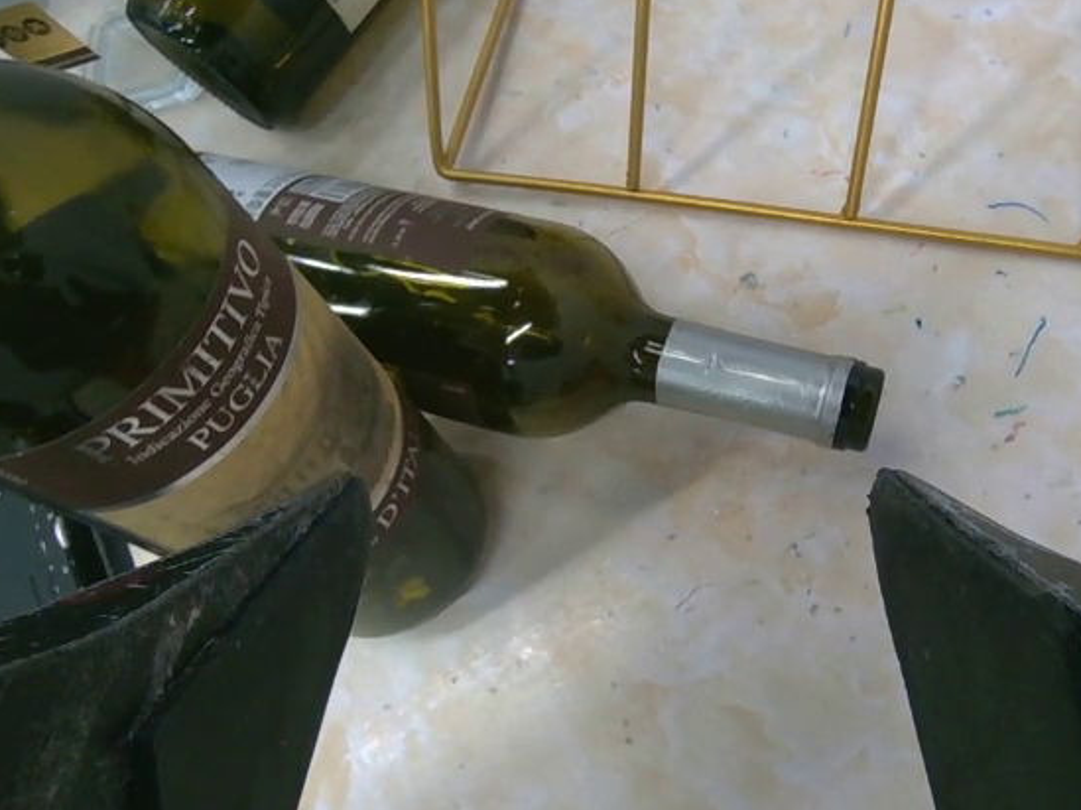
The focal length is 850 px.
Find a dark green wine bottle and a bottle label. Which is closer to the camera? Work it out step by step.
Dark green wine bottle: at (251, 2), depth ≈ 33.8 cm
Bottle label: at (146, 448), depth ≈ 15.8 cm
Comparison: 15.8 < 33.8
Closer to the camera: bottle label
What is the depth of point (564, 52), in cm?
37.5
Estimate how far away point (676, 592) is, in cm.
29.6
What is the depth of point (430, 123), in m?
0.34
